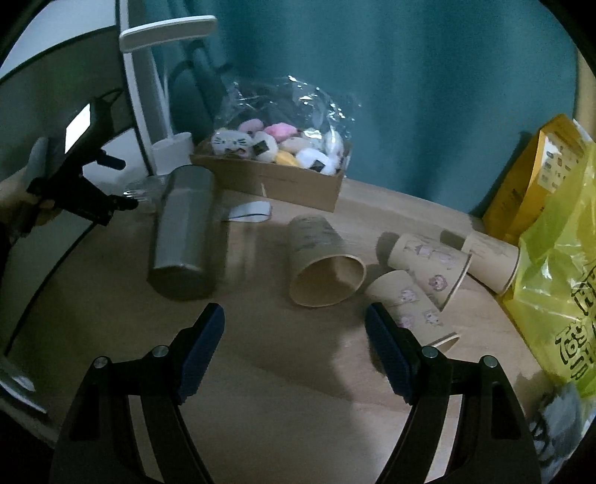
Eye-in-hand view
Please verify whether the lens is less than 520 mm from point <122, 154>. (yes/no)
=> yes
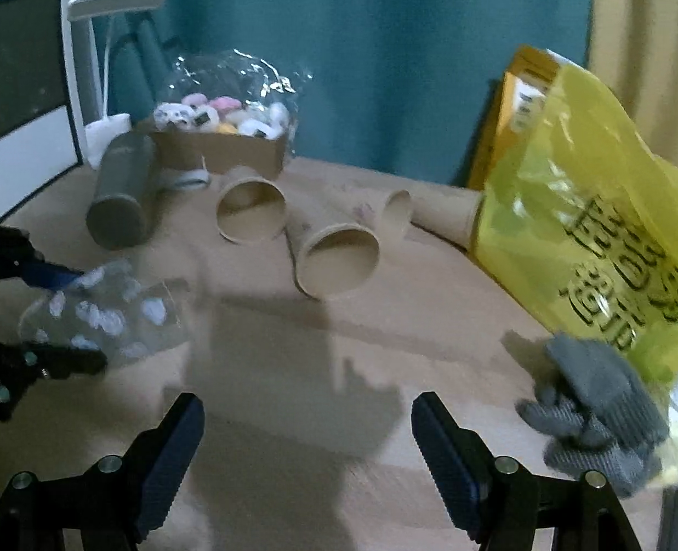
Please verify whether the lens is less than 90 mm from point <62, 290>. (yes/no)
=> no
